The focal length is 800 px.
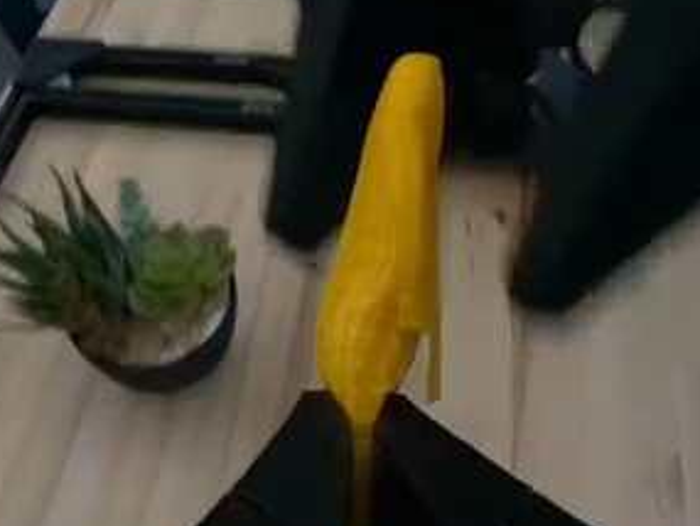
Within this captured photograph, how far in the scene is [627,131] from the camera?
86 mm

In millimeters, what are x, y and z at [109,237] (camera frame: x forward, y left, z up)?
(438, 136, 14)

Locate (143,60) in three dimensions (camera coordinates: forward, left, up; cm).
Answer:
(65.8, 17.3, 16.8)

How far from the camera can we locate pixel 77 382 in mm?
487

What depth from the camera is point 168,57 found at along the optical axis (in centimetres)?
65.8

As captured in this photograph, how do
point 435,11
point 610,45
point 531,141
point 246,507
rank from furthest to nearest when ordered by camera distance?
point 531,141 > point 435,11 > point 610,45 > point 246,507

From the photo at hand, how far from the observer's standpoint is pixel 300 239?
11.6 cm

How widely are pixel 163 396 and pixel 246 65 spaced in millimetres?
298

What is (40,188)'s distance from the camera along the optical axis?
590mm

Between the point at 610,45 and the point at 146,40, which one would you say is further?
the point at 146,40

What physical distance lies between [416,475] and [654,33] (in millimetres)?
52

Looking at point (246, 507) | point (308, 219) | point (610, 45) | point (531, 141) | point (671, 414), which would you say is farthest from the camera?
point (531, 141)

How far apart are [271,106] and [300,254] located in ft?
1.703

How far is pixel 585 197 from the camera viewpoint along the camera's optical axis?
8.6 centimetres

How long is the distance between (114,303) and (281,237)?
33.4 centimetres

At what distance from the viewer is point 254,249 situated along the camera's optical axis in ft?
1.807

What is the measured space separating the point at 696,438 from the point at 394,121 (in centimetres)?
41.8

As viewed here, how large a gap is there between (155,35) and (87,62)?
7.3cm

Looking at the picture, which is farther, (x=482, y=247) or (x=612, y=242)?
(x=482, y=247)

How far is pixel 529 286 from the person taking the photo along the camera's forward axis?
3.47 inches

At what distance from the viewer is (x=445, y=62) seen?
0.456 feet

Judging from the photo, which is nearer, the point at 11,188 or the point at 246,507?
the point at 246,507

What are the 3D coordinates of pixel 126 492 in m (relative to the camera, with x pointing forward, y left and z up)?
(0.442, 0.129, -0.132)
